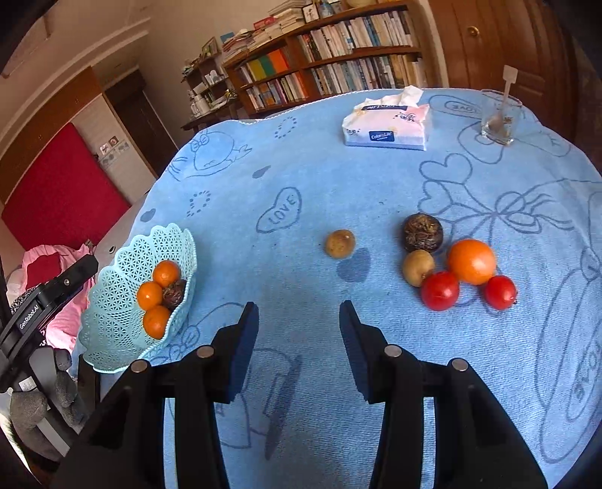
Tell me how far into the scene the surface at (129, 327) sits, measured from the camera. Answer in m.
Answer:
0.244 m, roughly.
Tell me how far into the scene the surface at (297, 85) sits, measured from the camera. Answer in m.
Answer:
1.362 m, roughly.
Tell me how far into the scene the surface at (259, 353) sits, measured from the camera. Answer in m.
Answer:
0.181 m, roughly.
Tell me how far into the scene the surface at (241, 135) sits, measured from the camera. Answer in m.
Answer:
0.499 m, roughly.
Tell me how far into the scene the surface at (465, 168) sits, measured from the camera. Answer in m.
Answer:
0.219 m, roughly.
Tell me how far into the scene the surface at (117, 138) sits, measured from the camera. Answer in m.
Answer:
2.404 m, roughly.
